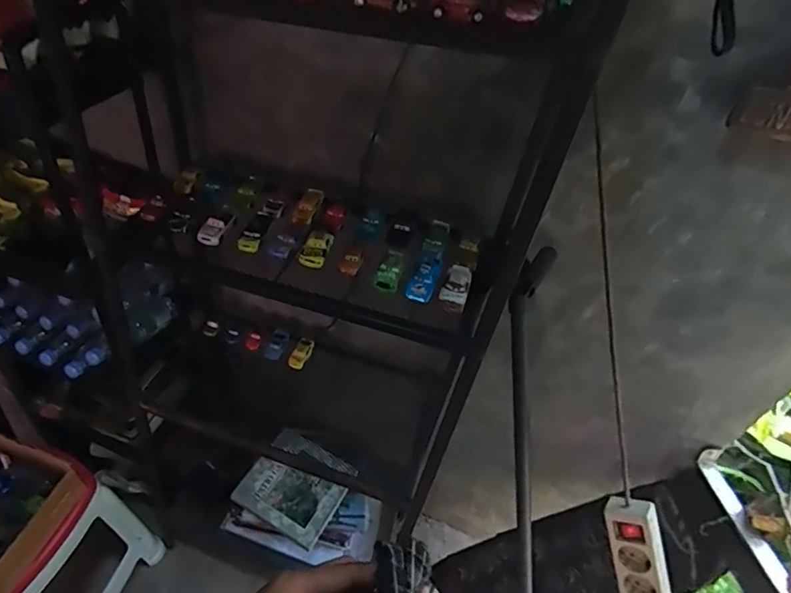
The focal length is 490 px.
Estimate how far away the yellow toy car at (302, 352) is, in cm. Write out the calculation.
Edge pixels: (310, 339), (291, 369)
Real span ≈ 7.8 cm
Apparent span = √((310 − 291)² + (369 − 339)²) = 36 px
Distance from the camera = focal length × real span / apparent span = 490 × 7.8 / 36 = 106.2 cm
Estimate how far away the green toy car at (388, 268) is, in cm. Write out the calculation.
Edge pixels: (396, 250), (383, 291)
Real span ≈ 6.1 cm
Apparent span = √((396 − 383)² + (291 − 250)²) = 43 px
Distance from the camera = focal length × real span / apparent span = 490 × 6.1 / 43 = 69.5 cm
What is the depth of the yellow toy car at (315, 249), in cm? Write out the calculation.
Edge pixels: (323, 230), (307, 268)
Real span ≈ 6.1 cm
Apparent span = √((323 − 307)² + (268 − 230)²) = 41 px
Distance from the camera = focal length × real span / apparent span = 490 × 6.1 / 41 = 72.9 cm
